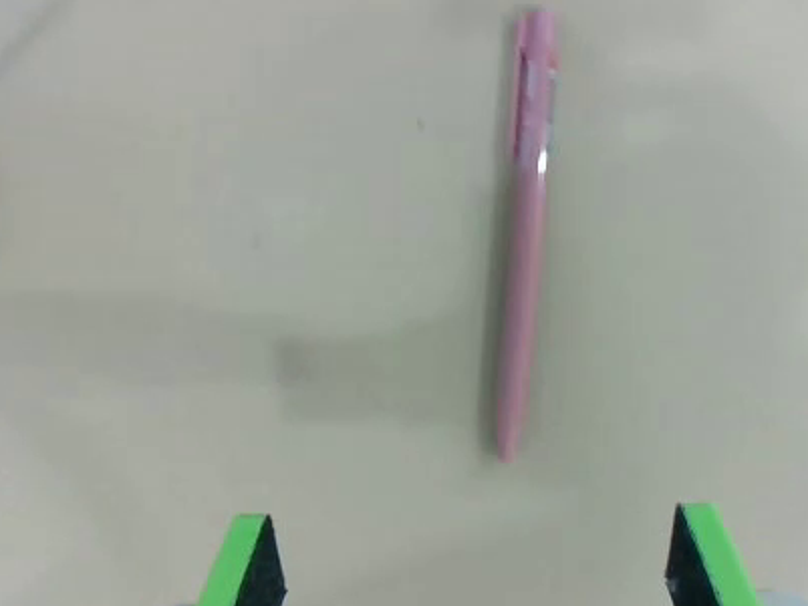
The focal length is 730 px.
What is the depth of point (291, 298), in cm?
22.2
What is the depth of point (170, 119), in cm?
20.3
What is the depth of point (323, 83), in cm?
20.4
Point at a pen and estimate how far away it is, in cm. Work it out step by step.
Pixel: (524, 232)
Edges: (513, 454), (538, 10)
Apparent size = √((538 − 513)² + (454 − 10)²) = 445 px
Physical size ≈ 13.9 cm
Distance = focal length × physical size / apparent size = 730 × 13.9 / 445 = 22.8 cm
